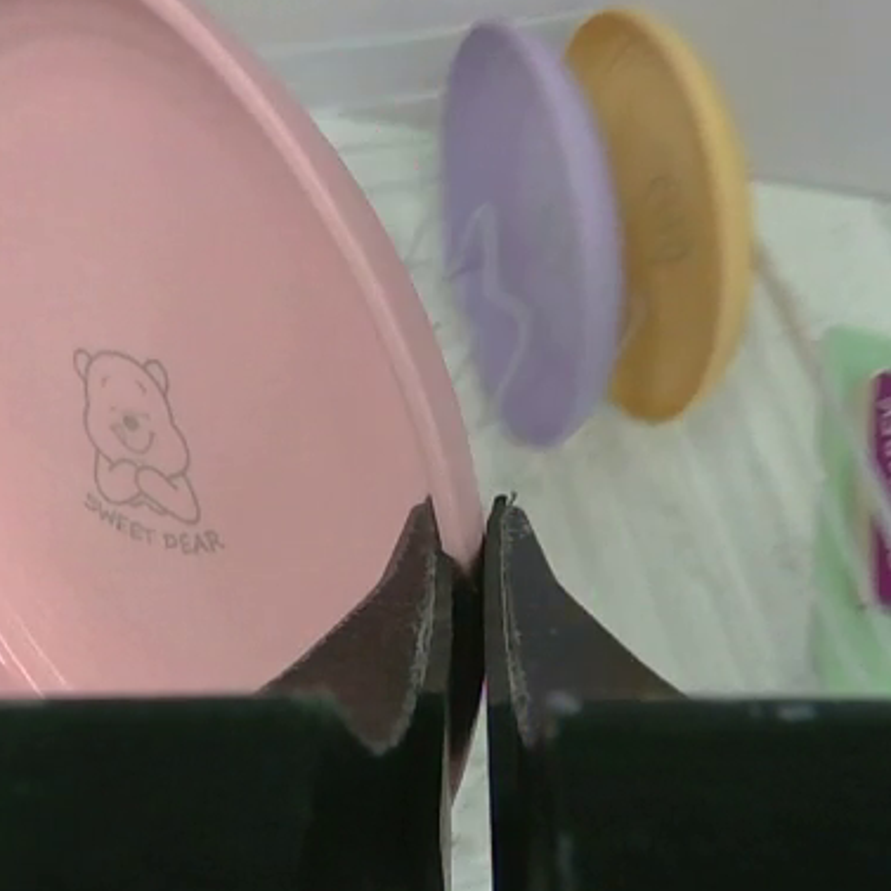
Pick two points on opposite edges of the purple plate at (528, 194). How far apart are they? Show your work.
Physical size ≈ 19.1 cm
Opposite edges: (527, 33), (538, 446)
Size in the image = √((538 - 527)² + (446 - 33)²) = 413 px
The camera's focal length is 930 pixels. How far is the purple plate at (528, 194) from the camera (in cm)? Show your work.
Distance from the camera = focal length · physical size / size in the image = 930 · 19.1 / 413 = 43.0 cm
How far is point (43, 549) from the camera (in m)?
0.218
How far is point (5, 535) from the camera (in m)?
0.221
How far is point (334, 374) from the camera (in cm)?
15.4
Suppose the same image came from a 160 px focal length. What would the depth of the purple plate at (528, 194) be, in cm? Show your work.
Distance from the camera = focal length · physical size / size in the image = 160 · 19.1 / 413 = 7.4 cm
